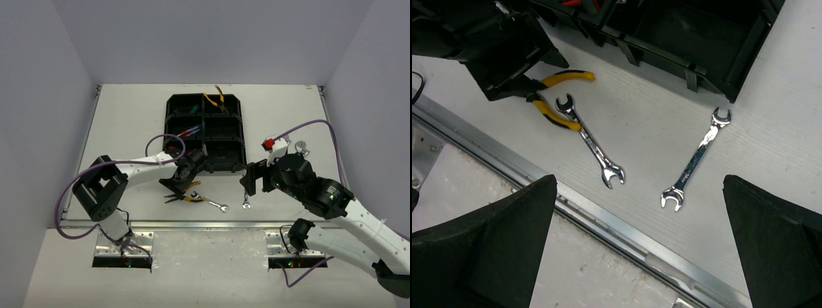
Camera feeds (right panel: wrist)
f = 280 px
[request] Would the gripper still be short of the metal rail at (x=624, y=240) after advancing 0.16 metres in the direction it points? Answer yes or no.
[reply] No
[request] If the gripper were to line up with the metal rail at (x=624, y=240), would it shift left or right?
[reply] Left
